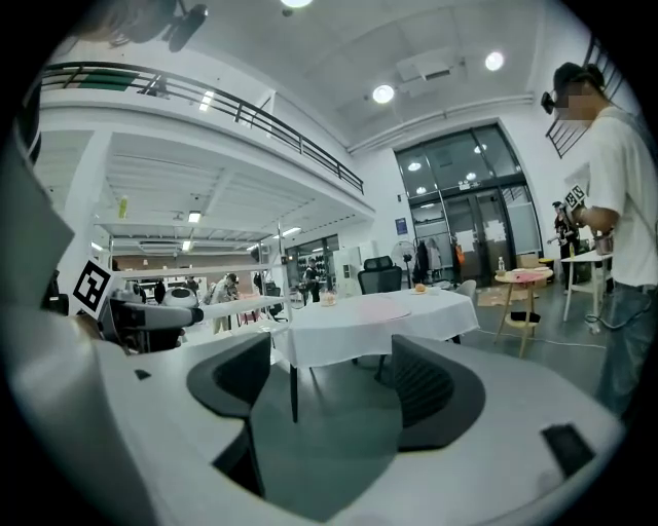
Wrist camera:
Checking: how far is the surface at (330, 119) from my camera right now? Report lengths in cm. Close to 358.2 centimeters.
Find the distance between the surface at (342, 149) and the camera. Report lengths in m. I'd estimate 4.431 meters.
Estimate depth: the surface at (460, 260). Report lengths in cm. It's roughly 314.5 centimeters from the lens.
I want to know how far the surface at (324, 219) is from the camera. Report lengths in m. It's roughly 4.954 meters from the lens.
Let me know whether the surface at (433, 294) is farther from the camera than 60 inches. No
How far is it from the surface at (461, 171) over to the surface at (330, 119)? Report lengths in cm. I'd say 400.8 centimeters.
